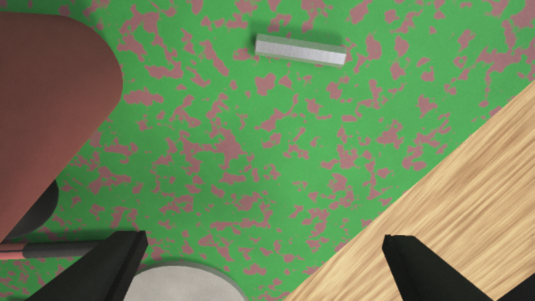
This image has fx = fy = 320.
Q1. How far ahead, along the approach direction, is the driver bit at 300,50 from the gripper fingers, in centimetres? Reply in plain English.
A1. The remaining forward travel before the fingers are even with the driver bit at 300,50 is 6.9 cm.

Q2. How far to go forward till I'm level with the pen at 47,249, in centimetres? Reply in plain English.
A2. The approach depth from the fingertips to the pen at 47,249 is about 7.1 cm.

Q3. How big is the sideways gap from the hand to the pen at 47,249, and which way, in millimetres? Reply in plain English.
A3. Taken left-right from the claw, the pen at 47,249 is located 129 mm to the left.

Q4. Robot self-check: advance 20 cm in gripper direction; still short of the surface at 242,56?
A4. No.

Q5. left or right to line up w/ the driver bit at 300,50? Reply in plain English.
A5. The driver bit at 300,50 lies to the gripper's right.

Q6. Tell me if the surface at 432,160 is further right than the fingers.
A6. Yes.

